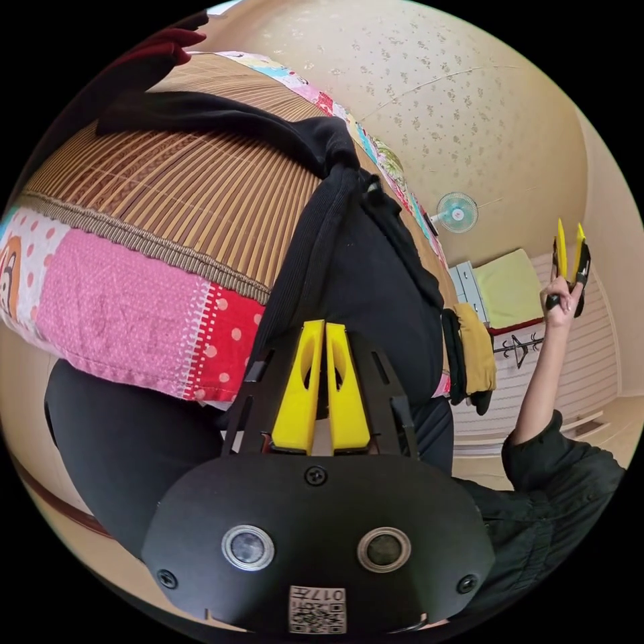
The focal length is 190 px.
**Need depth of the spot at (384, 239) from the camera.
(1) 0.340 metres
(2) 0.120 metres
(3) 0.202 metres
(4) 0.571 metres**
1

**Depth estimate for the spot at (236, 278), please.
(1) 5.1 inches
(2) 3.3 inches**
1

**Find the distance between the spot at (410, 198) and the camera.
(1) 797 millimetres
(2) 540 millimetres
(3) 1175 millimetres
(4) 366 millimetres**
3

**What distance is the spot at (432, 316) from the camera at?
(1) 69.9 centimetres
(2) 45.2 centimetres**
2

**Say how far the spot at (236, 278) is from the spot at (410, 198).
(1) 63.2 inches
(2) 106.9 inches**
1

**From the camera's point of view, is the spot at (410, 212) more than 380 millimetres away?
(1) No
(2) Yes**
2

